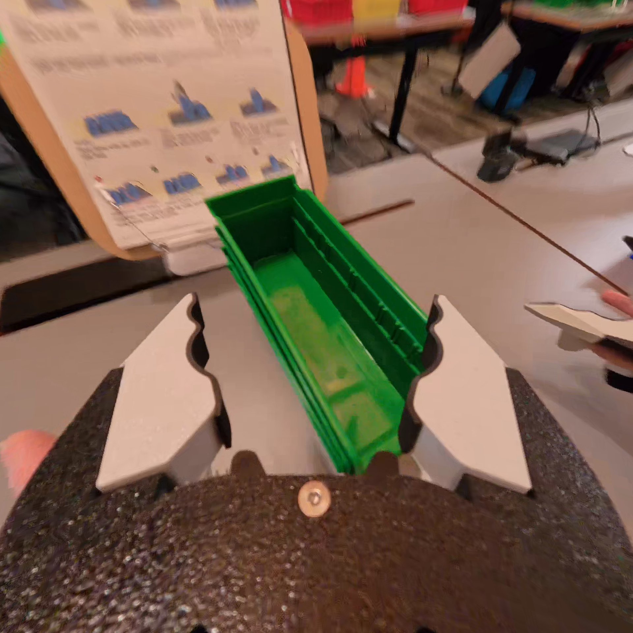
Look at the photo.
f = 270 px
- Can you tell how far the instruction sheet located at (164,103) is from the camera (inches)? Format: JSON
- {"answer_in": 12.4}
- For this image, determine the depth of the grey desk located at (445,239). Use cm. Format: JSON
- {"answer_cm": 53.1}
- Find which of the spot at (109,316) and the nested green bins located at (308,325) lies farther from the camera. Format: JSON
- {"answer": "spot at (109,316)"}
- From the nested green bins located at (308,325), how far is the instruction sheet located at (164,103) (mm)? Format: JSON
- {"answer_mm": 315}
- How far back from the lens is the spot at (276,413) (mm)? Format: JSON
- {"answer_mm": 345}
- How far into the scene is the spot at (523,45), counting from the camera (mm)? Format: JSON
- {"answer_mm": 2288}
